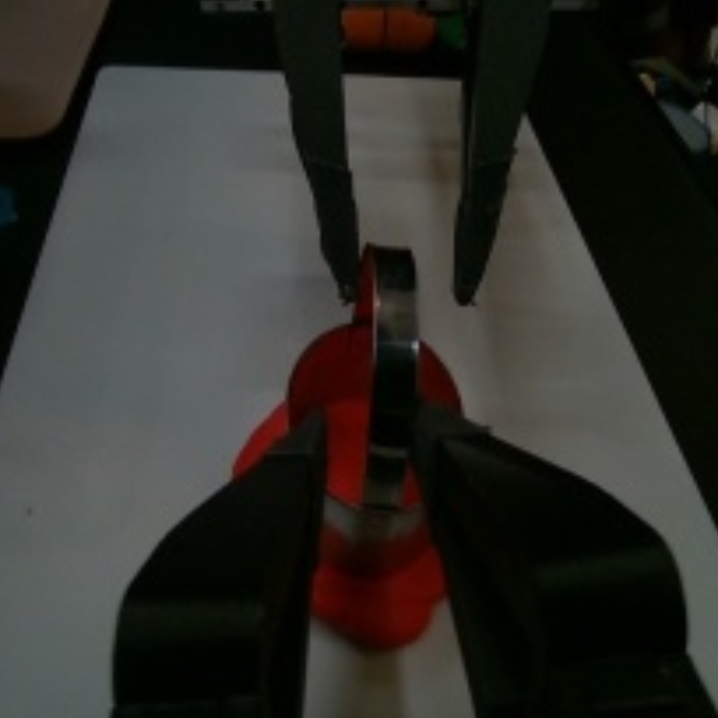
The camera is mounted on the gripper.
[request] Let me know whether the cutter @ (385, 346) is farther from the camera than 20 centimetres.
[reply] no
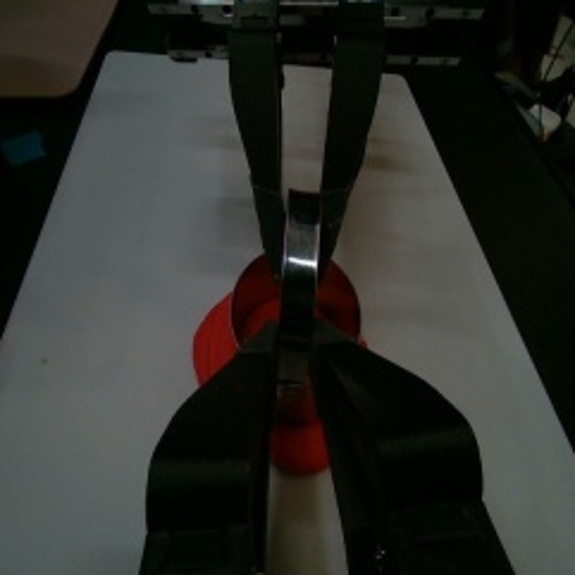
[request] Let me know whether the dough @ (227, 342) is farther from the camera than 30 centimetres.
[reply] no
